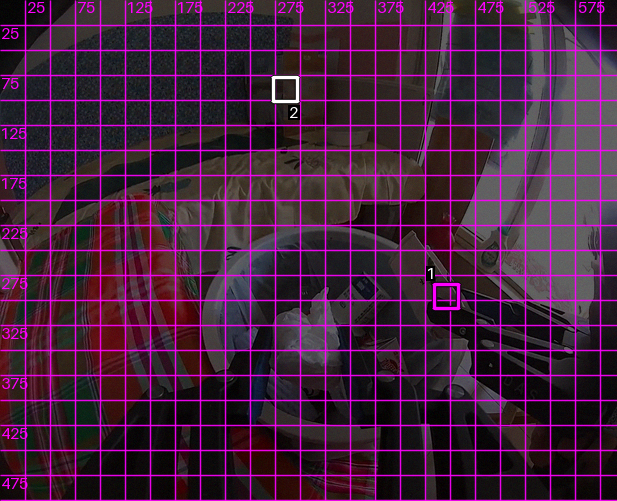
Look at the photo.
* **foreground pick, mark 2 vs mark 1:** mark 1
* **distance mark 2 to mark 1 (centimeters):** 120.0
